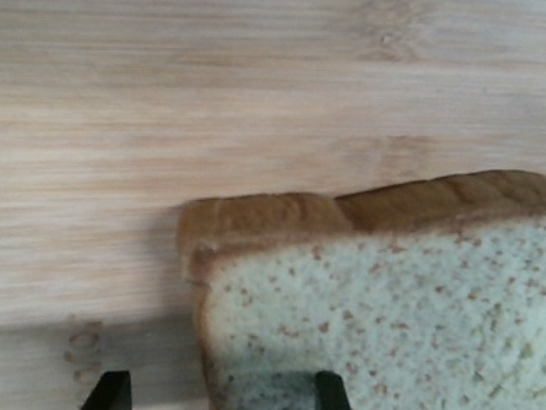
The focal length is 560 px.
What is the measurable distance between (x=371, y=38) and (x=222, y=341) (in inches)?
3.16

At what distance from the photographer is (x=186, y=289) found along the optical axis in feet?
0.492

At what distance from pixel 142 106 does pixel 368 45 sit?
2.11 inches

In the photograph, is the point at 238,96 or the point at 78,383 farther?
the point at 78,383

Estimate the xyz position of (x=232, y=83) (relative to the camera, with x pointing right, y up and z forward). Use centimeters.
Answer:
(-0.9, 2.8, 12.6)

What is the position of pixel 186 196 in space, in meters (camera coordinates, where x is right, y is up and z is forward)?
(-0.021, 0.002, 0.137)

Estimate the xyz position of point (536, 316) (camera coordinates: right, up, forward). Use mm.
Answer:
(76, -32, 163)

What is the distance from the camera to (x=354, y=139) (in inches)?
5.53

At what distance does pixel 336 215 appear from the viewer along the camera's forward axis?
13.7 centimetres

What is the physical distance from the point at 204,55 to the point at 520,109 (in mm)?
85

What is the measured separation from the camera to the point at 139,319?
0.496ft

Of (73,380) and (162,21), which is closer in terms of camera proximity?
(162,21)

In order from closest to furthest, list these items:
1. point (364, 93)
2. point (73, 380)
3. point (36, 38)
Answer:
point (36, 38), point (364, 93), point (73, 380)

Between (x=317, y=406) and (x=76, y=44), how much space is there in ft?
0.342

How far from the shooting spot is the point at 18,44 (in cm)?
11.2

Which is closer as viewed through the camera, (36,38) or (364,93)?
(36,38)

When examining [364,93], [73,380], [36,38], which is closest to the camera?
[36,38]

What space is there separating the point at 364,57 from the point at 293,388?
3.47 inches

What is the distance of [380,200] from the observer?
0.143 metres

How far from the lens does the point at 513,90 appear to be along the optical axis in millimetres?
145

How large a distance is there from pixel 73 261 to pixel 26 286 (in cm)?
1.3

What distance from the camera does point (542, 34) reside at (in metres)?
0.139

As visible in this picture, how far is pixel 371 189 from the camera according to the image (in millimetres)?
149
